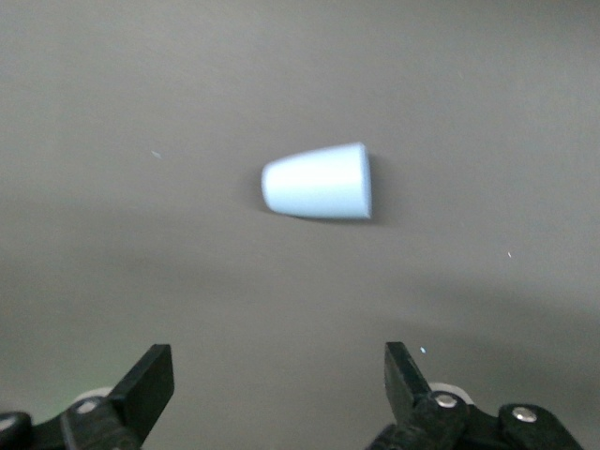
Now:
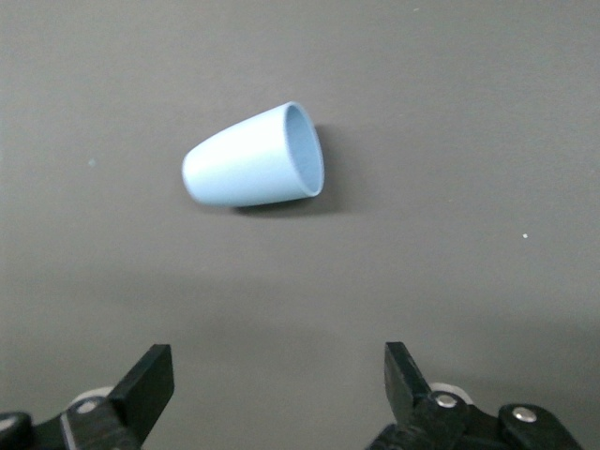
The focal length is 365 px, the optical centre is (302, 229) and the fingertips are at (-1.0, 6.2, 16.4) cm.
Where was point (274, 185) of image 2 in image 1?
[342, 206]
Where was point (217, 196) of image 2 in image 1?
[289, 207]
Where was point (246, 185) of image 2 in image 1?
[320, 204]
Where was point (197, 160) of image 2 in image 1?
[281, 179]
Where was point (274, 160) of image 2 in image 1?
[349, 192]
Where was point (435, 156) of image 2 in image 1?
[455, 190]
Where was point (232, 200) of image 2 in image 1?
[300, 211]
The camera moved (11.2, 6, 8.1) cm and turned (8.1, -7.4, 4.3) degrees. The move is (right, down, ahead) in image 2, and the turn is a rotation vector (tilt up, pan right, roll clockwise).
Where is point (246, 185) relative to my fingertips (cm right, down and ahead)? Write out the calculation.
Same point in image 1: (320, 204)
Lens distortion: small
With the camera's turn undone = (320, 204) rotated by (-8.1, 7.4, -4.3) degrees = (368, 253)
Parallax in x = 368 - 246 = 122 px
Pixels from centre = 368 - 302 = 66 px
Depth = (focal length * move right - pixels from centre * move ahead) / parallax = (365 * 11.2 - 66 * 8.1) / 122 = (4088 - 534.6) / 122 = 3553.4 / 122 = 29.1 cm
Right of the camera = (x - centre x) * depth / focal length = (246 - 302) * 29.1 / 365 = -4.5 cm
Down from the camera = (y - centre y) * depth / focal length = (185 - 229) * 29.1 / 365 = -3.5 cm
Offset = (right, down, depth) - fingertips = (-4.5, -3.5, 29.1) - (-1.0, 6.2, 16.4) = (-3.5, -9.7, 12.7) cm
Between the fingers? no
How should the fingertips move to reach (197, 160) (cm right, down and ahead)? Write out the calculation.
Same point in image 1: (281, 179)
Lens distortion: small
With the camera's turn undone = (281, 179) rotated by (-8.1, 7.4, -4.3) degrees = (326, 231)
Parallax in x = 326 - 197 = 129 px
Pixels from centre = 326 - 302 = 24 px
Depth = (focal length * move right - pixels from centre * move ahead) / parallax = (365 * 11.2 - 24 * 8.1) / 129 = (4088 - 194.4) / 129 = 3893.6 / 129 = 30.2 cm
Right of the camera = (x - centre x) * depth / focal length = (197 - 302) * 30.2 / 365 = -8.7 cm
Down from the camera = (y - centre y) * depth / focal length = (160 - 229) * 30.2 / 365 = -5.7 cm
Offset = (right, down, depth) - fingertips = (-8.7, -5.7, 30.2) - (-1.0, 6.2, 16.4) = (-7.7, -11.9, 13.8) cm
Between the fingers? no
